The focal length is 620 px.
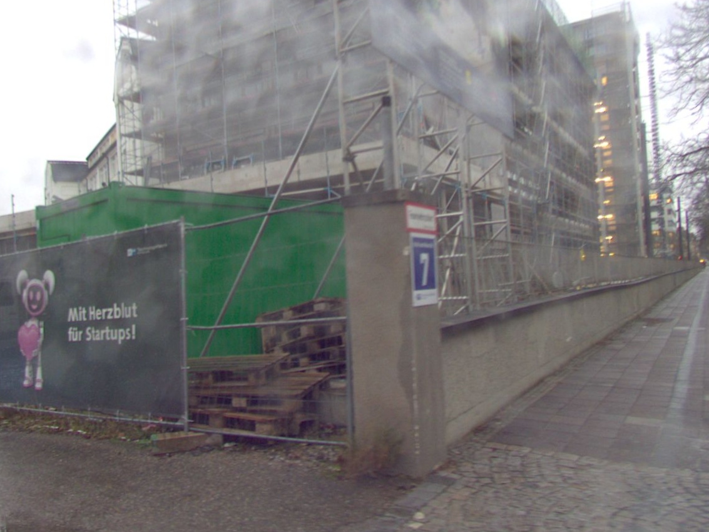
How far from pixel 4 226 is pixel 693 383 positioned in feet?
107

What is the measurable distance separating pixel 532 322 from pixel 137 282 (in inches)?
178

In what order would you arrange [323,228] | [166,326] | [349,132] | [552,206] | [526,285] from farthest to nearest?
[552,206] > [323,228] > [526,285] > [349,132] > [166,326]

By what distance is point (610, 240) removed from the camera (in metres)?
71.5

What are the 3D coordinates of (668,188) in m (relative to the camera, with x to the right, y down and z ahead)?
(12.23, -2.97, 26.39)

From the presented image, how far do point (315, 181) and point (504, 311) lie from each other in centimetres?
1595

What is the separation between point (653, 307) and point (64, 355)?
68.4 feet

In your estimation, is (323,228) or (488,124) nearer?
(488,124)

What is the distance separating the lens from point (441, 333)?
15.1 ft

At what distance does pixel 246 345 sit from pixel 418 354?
5333 millimetres

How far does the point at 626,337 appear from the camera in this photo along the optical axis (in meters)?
13.6

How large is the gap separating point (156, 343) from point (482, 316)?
314 cm

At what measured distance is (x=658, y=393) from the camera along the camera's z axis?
7.49 m

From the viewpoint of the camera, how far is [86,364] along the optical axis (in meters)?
6.16

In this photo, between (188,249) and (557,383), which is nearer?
(188,249)

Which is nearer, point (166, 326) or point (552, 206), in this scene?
point (166, 326)

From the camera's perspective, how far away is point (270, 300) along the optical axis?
31.4ft

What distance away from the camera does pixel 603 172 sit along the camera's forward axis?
7142cm

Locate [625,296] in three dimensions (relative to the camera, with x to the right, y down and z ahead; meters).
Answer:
(6.36, 0.71, 15.74)

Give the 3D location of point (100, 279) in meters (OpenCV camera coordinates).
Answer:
(-2.61, 0.13, 6.15)

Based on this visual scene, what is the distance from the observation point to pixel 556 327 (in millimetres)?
8642

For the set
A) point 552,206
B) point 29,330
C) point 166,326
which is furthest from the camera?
point 552,206

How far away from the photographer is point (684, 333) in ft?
45.8
